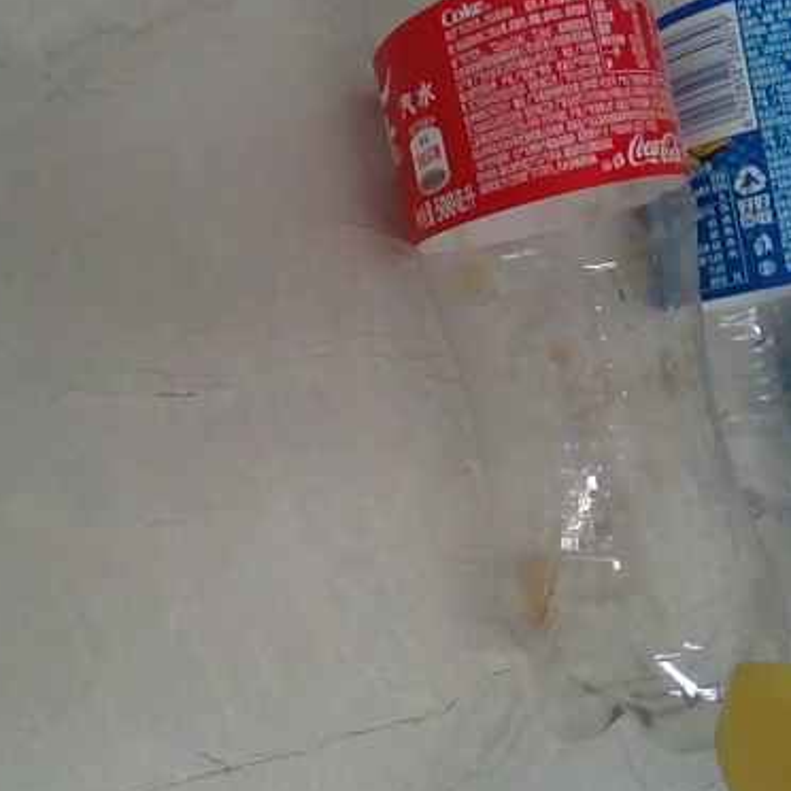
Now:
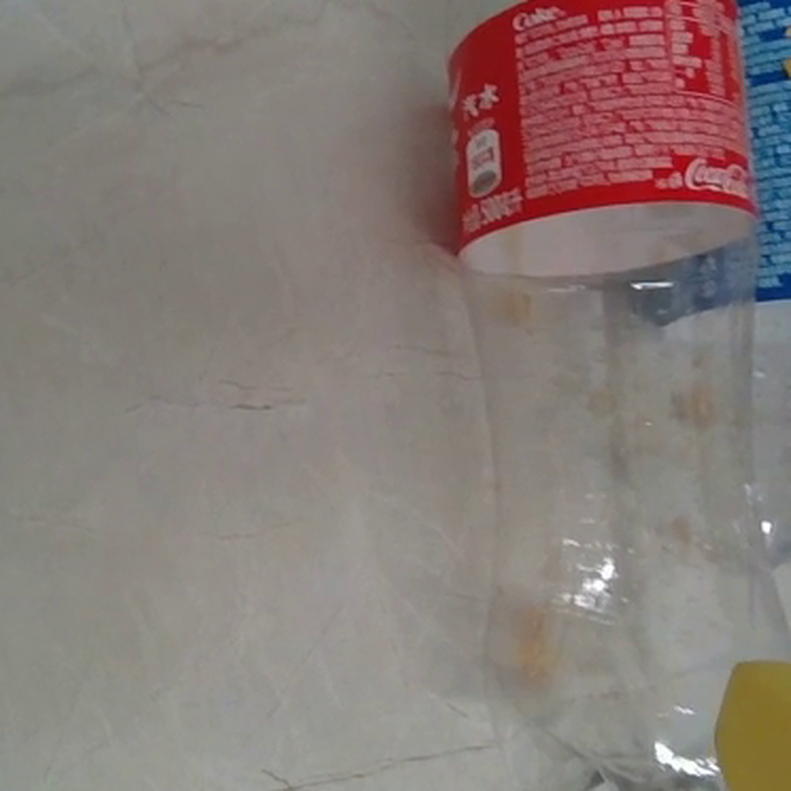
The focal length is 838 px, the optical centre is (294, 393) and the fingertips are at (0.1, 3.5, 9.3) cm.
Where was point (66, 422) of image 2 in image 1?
out of view
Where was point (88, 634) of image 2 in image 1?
[14, 627]
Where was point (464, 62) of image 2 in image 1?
[393, 59]
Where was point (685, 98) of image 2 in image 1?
[616, 77]
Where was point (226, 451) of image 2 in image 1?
[149, 439]
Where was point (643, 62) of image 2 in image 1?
[573, 48]
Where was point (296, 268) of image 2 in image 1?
[217, 255]
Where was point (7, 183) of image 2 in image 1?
out of view
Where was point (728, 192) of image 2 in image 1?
[666, 161]
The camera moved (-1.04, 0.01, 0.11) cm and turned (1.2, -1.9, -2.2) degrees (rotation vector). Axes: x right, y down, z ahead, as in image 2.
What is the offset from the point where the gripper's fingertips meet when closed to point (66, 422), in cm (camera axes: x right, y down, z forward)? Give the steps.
Match in image 1: out of view, so can't triangulate
Estimated depth: about 16.0 cm
Right of the camera = (x - centre x) * depth / focal length = (66 - 294) * 16.0 / 838 = -4.4 cm
Down from the camera = (y - centre y) * depth / focal length = (422 - 393) * 16.0 / 838 = 0.6 cm
Offset = (right, down, depth) - fingertips = (-4.4, 0.6, 16.0) - (0.1, 3.5, 9.3) = (-4.5, -2.9, 6.7) cm
Between the fingers? no
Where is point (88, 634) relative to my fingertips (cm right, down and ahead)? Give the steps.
Match in image 1: (14, 627)
Lens distortion: small
Without the rotation = (14, 627) rotated by (-1.2, 1.9, 2.2) degrees = (34, 633)
Parallax in x = 34 - 88 = -54 px
Pixels from centre = 34 - 294 = -260 px
Depth = (focal length * move right - pixels from centre * move ahead) / parallax = (838 * (-1.04) - (-260) * 0.11) / (-54) = (-871.52 - (-28.6)) / (-54) = -842.92 / (-54) = 15.6 cm
Right of the camera = (x - centre x) * depth / focal length = (88 - 294) * 15.6 / 838 = -3.8 cm
Down from the camera = (y - centre y) * depth / focal length = (634 - 393) * 15.6 / 838 = 4.5 cm
Offset = (right, down, depth) - fingertips = (-3.8, 4.5, 15.6) - (0.1, 3.5, 9.3) = (-3.9, 1.0, 6.3) cm
Between the fingers? no
